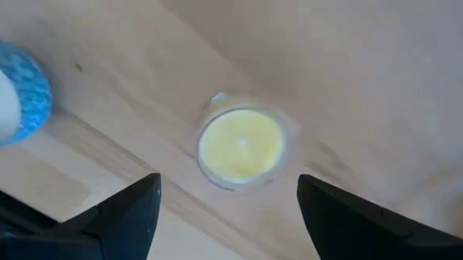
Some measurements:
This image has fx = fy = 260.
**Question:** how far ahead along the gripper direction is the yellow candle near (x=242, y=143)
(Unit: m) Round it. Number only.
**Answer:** 0.04

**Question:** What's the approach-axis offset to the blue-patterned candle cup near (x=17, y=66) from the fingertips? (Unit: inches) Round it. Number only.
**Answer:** 2

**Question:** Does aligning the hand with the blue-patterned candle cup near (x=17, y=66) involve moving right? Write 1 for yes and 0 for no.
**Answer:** 0

